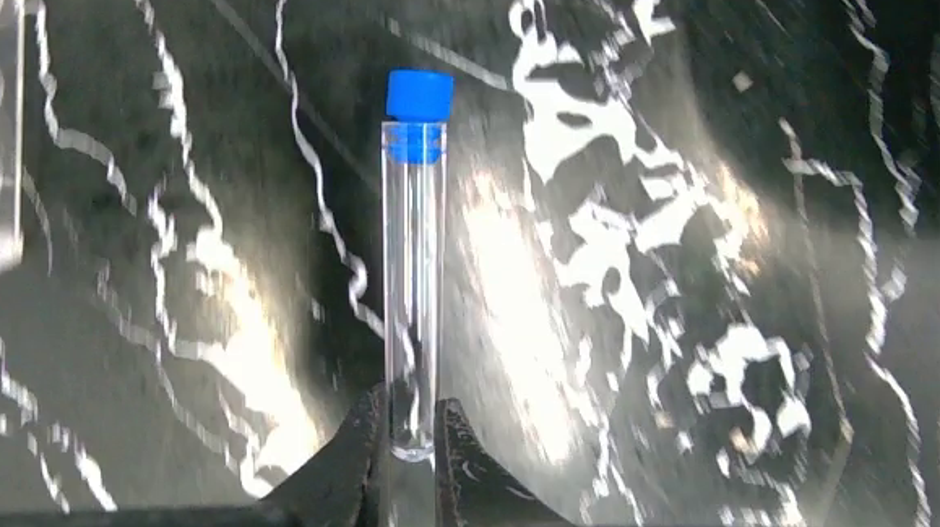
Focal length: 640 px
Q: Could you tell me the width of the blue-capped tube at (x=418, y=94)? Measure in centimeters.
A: Somewhere near 1.2 cm.
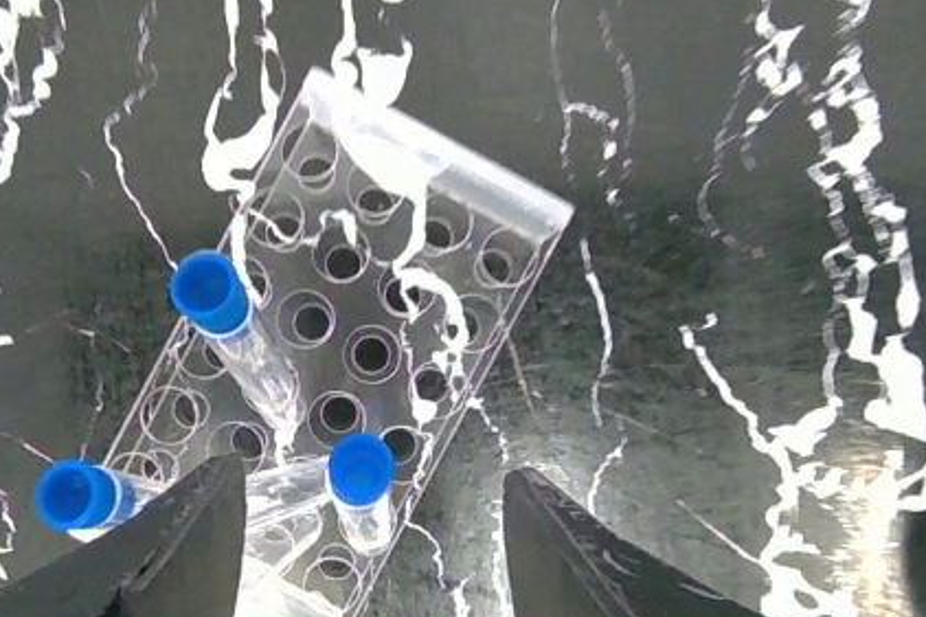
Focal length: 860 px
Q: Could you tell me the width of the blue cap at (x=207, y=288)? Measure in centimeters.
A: Somewhere near 1.2 cm.
